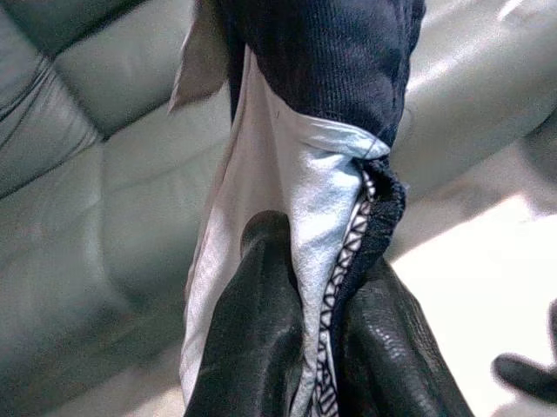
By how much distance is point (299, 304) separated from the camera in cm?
6.1

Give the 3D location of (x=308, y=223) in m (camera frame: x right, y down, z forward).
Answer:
(0.005, 0.003, 0.062)

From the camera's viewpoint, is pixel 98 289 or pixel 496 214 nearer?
pixel 98 289

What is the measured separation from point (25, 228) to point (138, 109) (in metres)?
0.392

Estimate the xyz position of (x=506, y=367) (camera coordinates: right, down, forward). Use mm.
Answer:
(452, 321, 702)

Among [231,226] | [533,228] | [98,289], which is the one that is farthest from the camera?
[533,228]

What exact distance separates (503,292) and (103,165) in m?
0.987

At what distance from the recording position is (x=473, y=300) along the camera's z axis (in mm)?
806

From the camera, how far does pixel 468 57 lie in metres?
0.678

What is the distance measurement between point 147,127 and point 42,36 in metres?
0.348

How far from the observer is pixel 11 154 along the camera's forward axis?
0.880 m

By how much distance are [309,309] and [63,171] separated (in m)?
0.998

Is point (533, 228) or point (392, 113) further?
point (533, 228)

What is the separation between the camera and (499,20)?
701mm

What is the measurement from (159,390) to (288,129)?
0.995 meters

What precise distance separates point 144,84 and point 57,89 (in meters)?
0.234

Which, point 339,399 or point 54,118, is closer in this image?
point 339,399

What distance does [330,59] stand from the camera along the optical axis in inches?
2.42

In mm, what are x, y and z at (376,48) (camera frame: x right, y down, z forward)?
(17, -29, 63)

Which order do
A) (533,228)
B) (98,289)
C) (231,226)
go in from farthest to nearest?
1. (533,228)
2. (98,289)
3. (231,226)

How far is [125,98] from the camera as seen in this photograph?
91.5 cm

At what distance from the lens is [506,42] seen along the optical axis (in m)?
0.681

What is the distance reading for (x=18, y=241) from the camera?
77.4 cm
